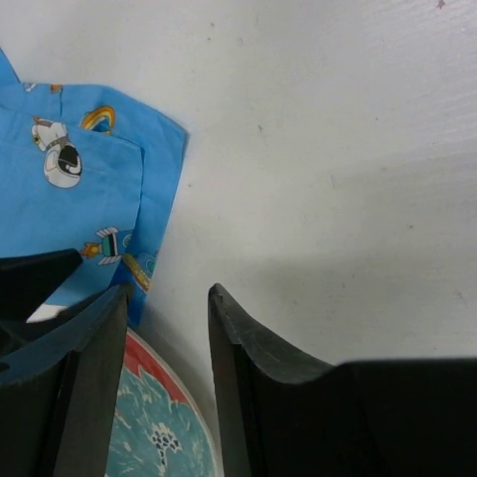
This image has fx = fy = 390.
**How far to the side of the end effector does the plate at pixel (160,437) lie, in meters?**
0.013 m left.

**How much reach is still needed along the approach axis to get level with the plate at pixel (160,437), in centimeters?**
0.9 cm.

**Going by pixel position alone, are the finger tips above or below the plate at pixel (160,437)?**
Above.

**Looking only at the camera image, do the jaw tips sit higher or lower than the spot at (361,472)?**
Higher.

